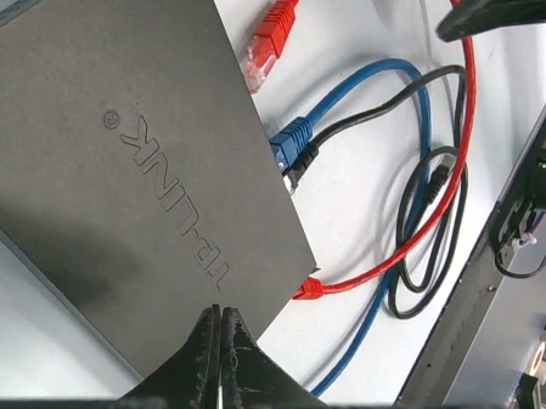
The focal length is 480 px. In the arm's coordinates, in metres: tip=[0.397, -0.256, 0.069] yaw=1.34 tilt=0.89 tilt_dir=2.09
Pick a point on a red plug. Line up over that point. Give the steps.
Red plug: at (265, 47)
Where the gripper would land: (167, 295)
Gap right in the picture: about 0.067 m
Gap up in the picture: about 0.087 m
Picture right, in the arm's axes = (cos(yaw), sin(yaw)) = (cos(1.34), sin(1.34)) = (0.229, 0.973)
Picture up, in the arm's axes = (-sin(yaw), cos(yaw)) = (-0.973, 0.229)
Move = gap right * picture right + gap up * picture up = 0.067 * (0.229, 0.973) + 0.087 * (-0.973, 0.229) = (-0.069, 0.085) m
Target = tip + move = (0.397, -0.256) + (-0.069, 0.085) = (0.328, -0.171) m
Length of the move = sqrt((-0.069)^2 + 0.085^2) = 0.109 m
Already lined up (within 0.02 m)? 0.109 >= 0.02, so no
